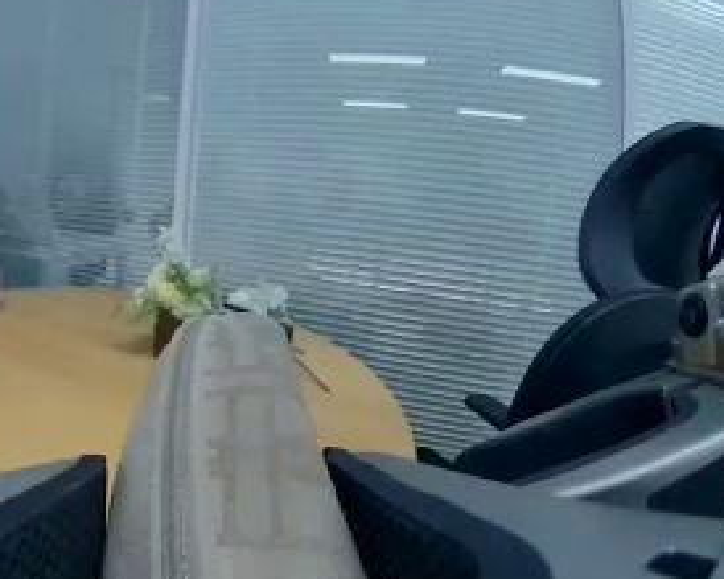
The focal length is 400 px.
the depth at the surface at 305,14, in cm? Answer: That's 85.2 cm.
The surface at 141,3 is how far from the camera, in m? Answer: It's roughly 0.833 m from the lens.
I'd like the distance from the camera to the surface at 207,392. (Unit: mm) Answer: 88 mm, roughly.
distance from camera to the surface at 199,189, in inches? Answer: It's about 37.3 in away.
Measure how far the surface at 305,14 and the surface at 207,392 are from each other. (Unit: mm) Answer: ~1030 mm
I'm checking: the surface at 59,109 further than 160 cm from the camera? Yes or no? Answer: No
